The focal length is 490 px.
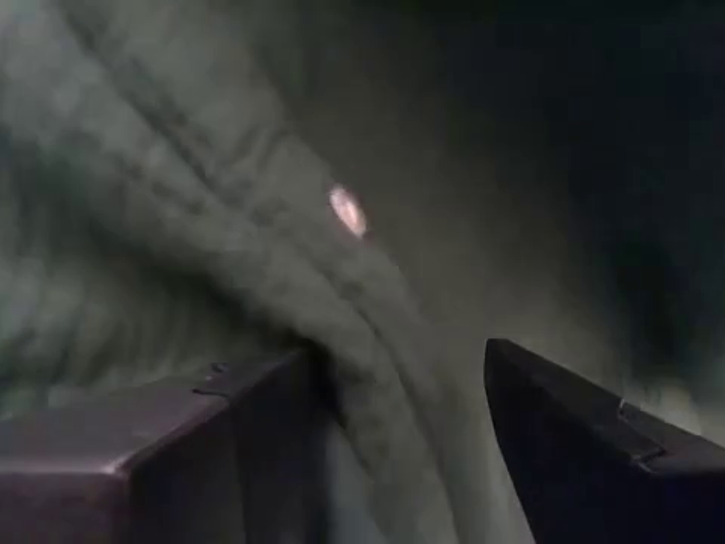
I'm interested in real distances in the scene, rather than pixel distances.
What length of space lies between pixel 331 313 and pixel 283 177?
0.104 ft

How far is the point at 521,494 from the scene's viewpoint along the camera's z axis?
83mm

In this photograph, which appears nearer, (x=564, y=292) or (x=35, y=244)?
(x=35, y=244)

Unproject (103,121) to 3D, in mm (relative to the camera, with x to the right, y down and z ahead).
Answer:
(-48, -28, 89)

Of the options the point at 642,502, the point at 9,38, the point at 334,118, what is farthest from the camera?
the point at 334,118

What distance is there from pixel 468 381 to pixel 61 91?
11.4 centimetres

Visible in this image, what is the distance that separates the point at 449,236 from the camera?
142 mm

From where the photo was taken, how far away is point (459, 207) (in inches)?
5.71

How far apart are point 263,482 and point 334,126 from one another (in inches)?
3.68

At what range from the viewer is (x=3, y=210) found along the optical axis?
0.086 metres

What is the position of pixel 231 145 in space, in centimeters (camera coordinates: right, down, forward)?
(-2.7, -2.6, 10.2)

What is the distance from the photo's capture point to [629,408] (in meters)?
0.072

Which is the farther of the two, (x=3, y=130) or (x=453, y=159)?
(x=453, y=159)

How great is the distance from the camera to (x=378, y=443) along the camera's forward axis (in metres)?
0.106

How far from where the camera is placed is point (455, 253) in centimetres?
14.2

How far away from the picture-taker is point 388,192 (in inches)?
5.33

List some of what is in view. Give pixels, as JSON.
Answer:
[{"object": "button", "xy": [346, 210]}]
